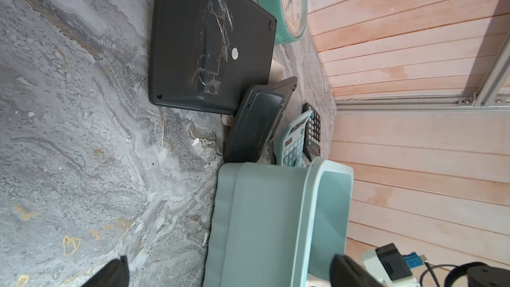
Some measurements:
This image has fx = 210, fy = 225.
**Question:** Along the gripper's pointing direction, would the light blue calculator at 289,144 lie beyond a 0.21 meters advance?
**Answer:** Yes.

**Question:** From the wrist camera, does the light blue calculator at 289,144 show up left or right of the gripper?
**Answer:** Right.

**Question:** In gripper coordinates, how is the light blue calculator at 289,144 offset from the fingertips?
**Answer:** 0.121 meters right / 0.109 meters down / 0.321 meters forward.

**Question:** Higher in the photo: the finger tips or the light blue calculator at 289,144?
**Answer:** The light blue calculator at 289,144.

